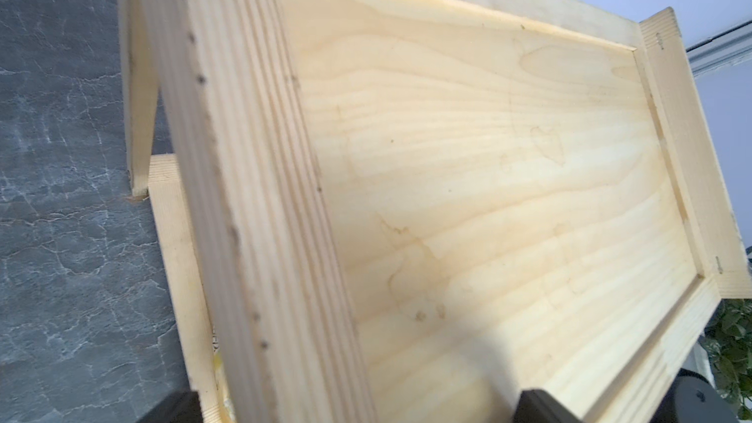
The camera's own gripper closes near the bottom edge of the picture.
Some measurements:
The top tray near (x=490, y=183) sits 3.0 inches from the gripper's fingertips.
